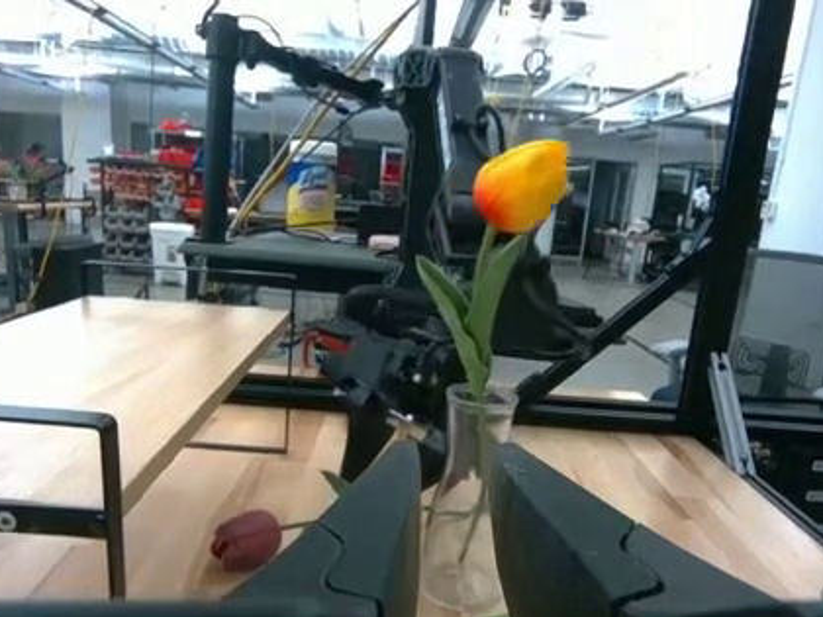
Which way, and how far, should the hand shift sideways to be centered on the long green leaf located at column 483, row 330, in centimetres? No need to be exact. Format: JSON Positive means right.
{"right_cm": 4}
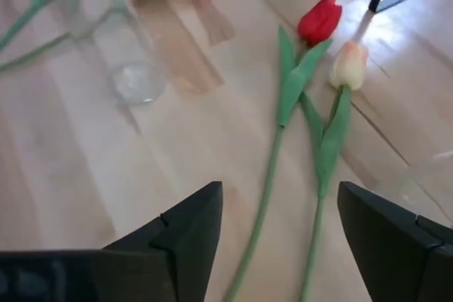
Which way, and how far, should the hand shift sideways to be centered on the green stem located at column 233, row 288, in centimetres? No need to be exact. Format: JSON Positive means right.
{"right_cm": -3}
